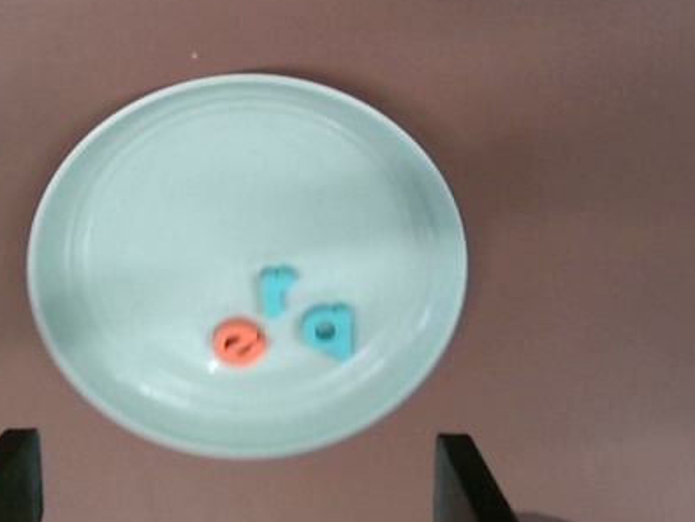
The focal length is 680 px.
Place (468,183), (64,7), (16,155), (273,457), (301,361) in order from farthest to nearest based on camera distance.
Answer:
(273,457)
(301,361)
(468,183)
(16,155)
(64,7)

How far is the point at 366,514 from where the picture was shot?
42.3 cm

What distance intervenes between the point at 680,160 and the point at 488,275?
10.5cm

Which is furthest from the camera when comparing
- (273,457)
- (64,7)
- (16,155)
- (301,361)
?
(273,457)

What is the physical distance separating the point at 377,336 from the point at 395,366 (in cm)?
1.7

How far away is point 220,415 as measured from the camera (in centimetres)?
36.2

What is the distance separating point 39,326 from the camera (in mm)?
302

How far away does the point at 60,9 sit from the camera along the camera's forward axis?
0.27 meters

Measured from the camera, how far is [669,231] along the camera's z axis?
0.35m

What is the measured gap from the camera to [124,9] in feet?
0.88

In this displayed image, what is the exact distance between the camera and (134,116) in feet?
0.89

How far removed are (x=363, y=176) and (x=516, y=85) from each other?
80mm

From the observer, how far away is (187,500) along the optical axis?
15.80 inches

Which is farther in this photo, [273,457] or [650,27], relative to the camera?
[273,457]

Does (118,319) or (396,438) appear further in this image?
(396,438)

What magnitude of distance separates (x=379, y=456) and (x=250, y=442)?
81 millimetres

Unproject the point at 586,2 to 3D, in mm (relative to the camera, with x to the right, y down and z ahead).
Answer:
(103, -112, 293)

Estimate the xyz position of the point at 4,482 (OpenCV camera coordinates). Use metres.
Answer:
(-0.066, 0.043, 0.129)

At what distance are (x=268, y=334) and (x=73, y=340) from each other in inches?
3.76

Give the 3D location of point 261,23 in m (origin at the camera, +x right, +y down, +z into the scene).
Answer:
(-0.036, -0.100, 0.279)

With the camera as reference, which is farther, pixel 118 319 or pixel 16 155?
pixel 118 319

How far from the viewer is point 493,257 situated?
13.72 inches

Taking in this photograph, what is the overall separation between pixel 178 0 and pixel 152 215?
98mm
